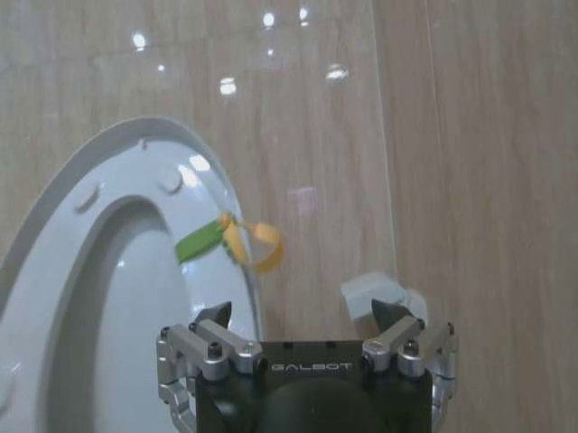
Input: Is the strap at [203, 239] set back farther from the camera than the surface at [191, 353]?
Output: yes
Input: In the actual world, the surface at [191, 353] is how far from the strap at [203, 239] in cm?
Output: 28.1
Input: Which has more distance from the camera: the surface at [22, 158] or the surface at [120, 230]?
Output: surface at [22, 158]
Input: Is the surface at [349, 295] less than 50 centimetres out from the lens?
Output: no
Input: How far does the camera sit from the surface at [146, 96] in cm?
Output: 73.0
